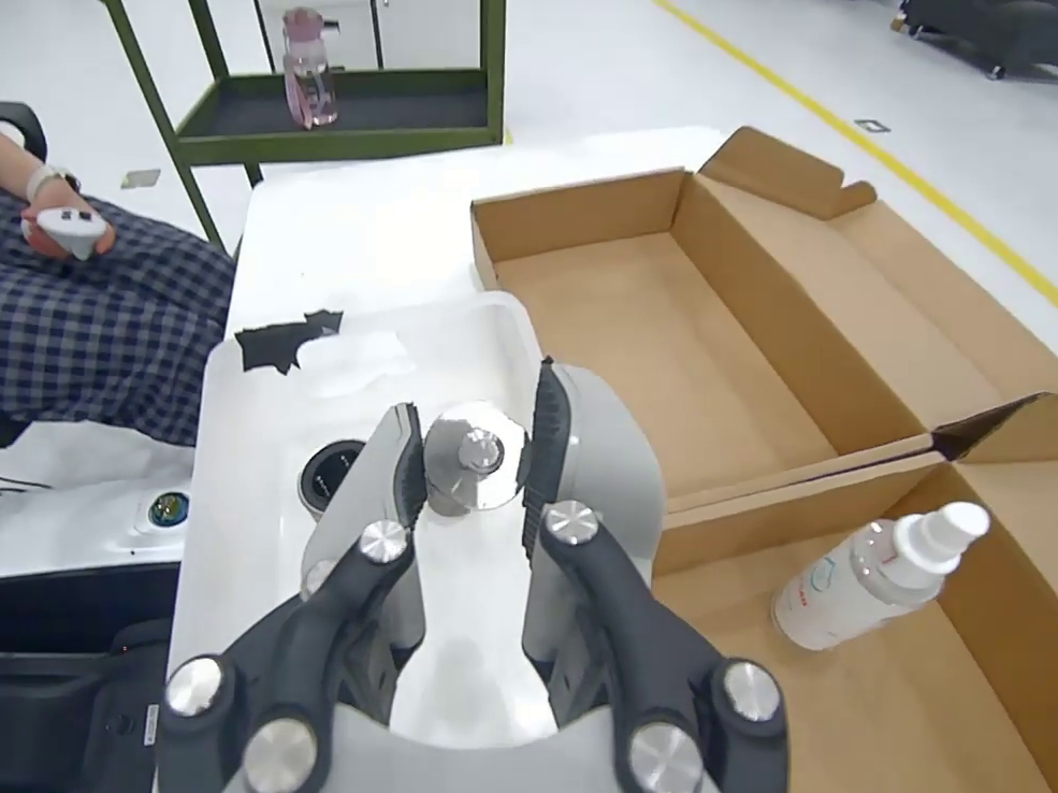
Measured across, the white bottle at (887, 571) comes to 3.8 cm.
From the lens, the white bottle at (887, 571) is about 20.4 cm away.
